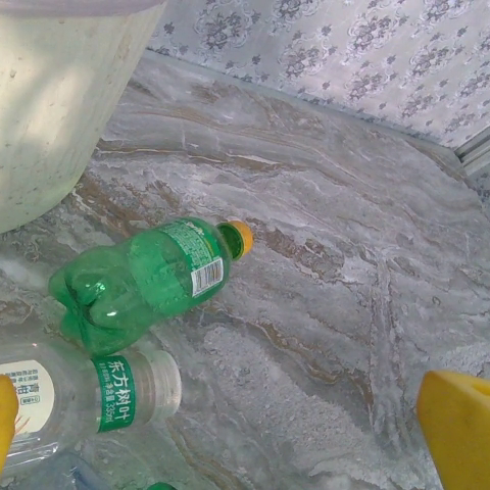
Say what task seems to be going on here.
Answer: The gripper seems to be picking up empty plastic drink bottles.
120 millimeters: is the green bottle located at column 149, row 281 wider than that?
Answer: no
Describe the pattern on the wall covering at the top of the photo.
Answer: Grey floral motifs on a pale background
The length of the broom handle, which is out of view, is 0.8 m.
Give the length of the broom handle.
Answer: The broom handle is 0.8 m long.
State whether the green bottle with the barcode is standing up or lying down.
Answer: Lying on its side
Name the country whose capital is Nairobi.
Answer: Nairobi is the capital of Kenya.
